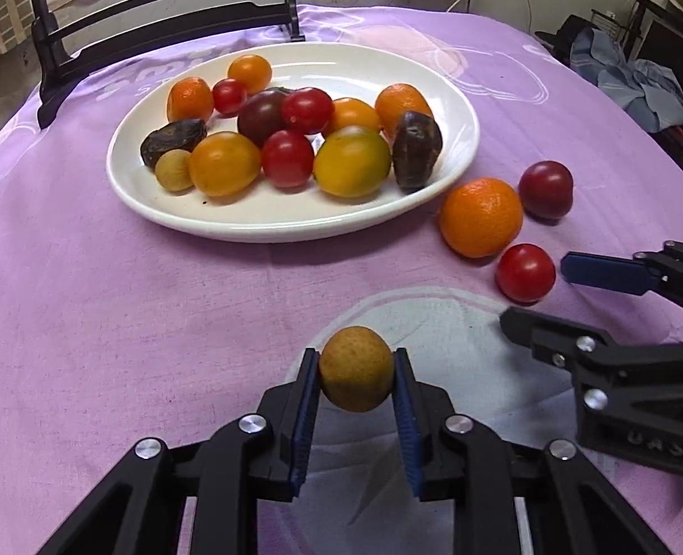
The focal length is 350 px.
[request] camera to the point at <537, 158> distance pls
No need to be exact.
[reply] 239 mm
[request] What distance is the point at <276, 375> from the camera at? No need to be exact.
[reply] 139 mm
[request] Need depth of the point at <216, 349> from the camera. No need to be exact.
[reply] 144 mm
